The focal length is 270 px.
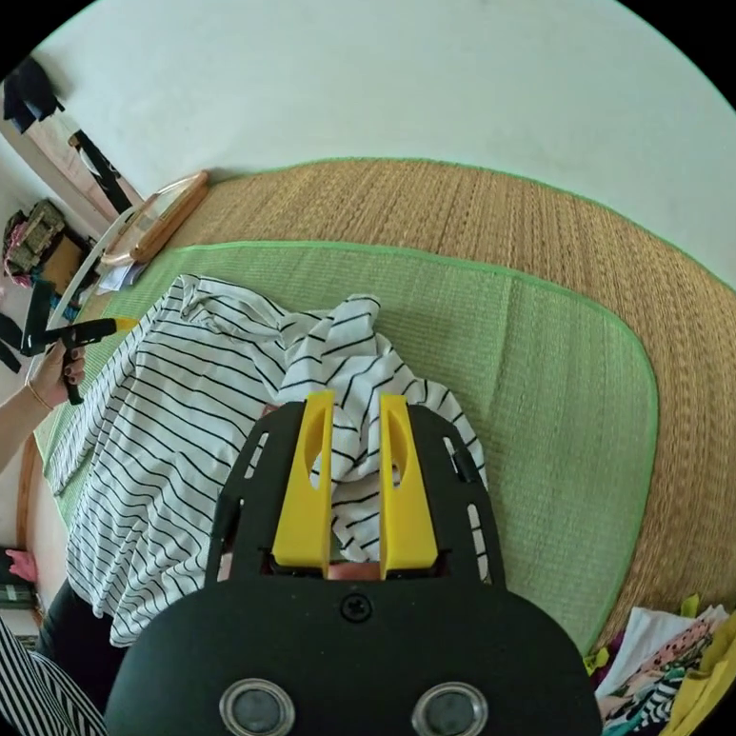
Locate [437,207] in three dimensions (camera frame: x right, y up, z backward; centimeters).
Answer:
(13.7, 32.1, -47.7)

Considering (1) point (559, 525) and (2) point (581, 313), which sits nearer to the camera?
(1) point (559, 525)

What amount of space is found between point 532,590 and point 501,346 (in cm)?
31.4

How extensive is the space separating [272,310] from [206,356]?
0.139m

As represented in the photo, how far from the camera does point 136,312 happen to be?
0.590 meters

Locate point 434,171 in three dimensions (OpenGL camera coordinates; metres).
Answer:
(0.155, 0.461, -0.530)

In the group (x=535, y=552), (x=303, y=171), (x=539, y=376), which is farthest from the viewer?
(x=303, y=171)

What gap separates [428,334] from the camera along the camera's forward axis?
1.213 ft

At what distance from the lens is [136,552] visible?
11.17 inches

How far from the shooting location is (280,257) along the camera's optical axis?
19.86 inches

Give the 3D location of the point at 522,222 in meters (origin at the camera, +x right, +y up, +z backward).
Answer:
(0.292, 0.285, -0.429)

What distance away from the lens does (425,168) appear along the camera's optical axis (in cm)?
54.2

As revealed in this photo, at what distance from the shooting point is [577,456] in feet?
0.858

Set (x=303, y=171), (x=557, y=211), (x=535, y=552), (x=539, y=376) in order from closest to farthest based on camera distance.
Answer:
(x=535, y=552), (x=539, y=376), (x=557, y=211), (x=303, y=171)

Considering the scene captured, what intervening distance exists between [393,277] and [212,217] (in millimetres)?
649

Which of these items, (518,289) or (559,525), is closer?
(559,525)

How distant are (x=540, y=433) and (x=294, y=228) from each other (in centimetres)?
59.1

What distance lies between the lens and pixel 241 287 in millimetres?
479

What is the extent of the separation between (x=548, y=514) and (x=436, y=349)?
0.835 feet

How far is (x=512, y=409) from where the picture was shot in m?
0.303

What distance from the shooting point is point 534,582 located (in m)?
0.212

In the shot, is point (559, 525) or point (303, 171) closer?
point (559, 525)

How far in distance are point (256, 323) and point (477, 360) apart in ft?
1.150
